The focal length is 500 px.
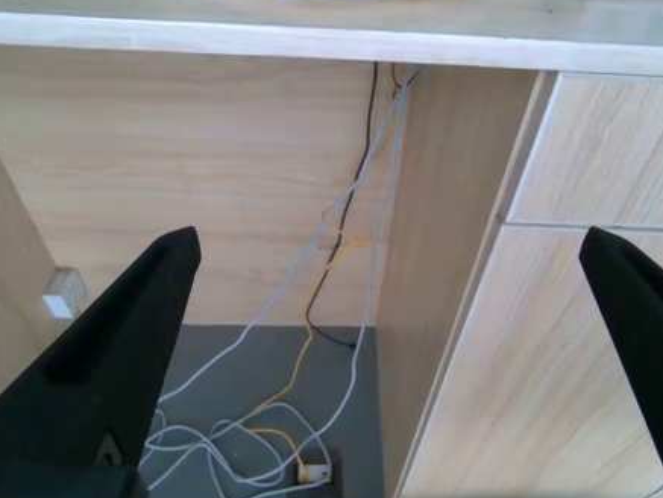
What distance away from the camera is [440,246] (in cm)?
58.8

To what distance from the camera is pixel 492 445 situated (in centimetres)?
70.1

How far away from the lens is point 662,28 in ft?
1.094

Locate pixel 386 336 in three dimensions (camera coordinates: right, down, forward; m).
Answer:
(0.117, 0.184, 1.051)

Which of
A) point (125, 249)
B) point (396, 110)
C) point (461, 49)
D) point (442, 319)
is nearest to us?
point (461, 49)

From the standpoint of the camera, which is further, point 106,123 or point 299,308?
point 299,308

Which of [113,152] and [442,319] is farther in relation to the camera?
[113,152]

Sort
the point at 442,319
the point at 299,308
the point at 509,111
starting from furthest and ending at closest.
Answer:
the point at 299,308
the point at 442,319
the point at 509,111

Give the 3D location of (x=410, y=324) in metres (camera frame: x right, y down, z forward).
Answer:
(0.124, 0.118, 0.778)

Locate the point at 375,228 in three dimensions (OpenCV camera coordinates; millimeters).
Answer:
(95, -37, 1057)

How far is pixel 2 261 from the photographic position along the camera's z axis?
0.989m

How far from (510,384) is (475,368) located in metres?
0.060

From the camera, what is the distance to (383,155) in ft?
3.053

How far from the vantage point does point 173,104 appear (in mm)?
887

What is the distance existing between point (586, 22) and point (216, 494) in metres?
1.043

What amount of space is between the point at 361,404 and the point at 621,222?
86.3 centimetres

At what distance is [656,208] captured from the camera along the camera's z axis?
0.395 meters

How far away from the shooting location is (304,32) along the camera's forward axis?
12.03 inches

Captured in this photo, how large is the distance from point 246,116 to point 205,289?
479mm

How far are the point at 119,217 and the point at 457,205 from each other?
780mm

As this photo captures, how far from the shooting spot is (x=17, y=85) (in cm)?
87.8

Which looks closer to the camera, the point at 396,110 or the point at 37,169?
the point at 396,110

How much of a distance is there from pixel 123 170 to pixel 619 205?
0.857 meters
